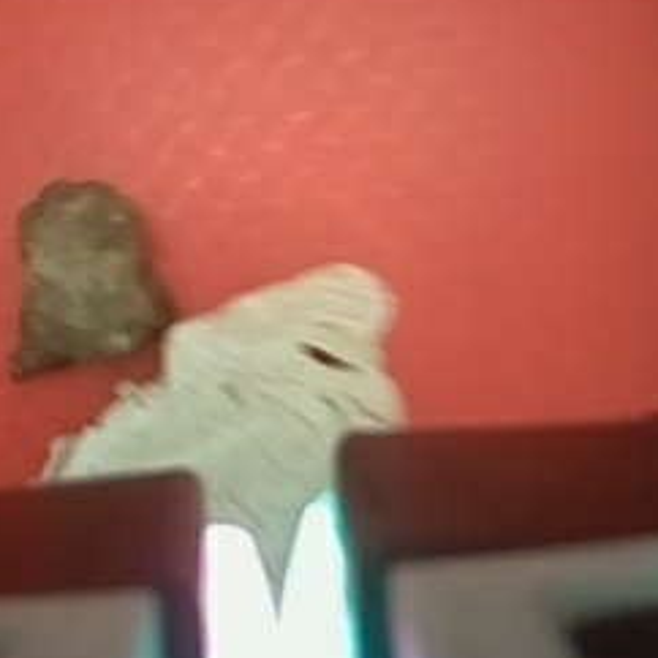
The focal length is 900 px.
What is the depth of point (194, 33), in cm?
18.1
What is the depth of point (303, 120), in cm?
18.2
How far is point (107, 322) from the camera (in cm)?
16.5
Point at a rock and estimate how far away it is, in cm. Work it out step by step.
Pixel: (99, 303)
Edges: (92, 183), (92, 360)
Apparent span = 360 - 183 = 177 px
Physical span ≈ 3.3 cm
Depth = focal length × physical span / apparent span = 900 × 3.3 / 177 = 16.8 cm
